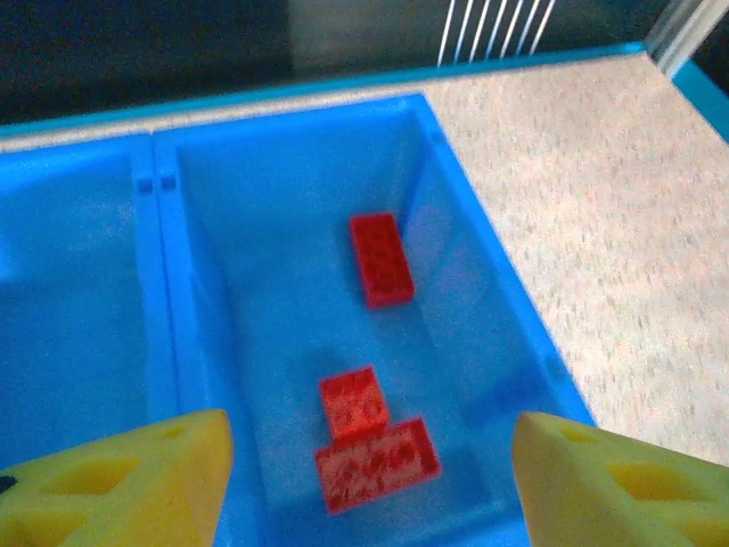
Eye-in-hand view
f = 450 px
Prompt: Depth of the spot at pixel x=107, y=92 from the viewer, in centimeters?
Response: Looks like 38.9 centimeters.

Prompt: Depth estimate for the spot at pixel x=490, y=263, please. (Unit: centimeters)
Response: Estimated at 20.9 centimeters.

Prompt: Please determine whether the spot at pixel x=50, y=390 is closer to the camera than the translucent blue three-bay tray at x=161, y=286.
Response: No.

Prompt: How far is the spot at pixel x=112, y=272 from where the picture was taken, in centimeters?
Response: Maybe 29.2 centimeters.

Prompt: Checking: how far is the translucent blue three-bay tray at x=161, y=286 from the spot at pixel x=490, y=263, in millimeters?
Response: It's about 147 millimeters.

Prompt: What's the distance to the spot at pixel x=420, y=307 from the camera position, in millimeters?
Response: Roughly 309 millimeters.

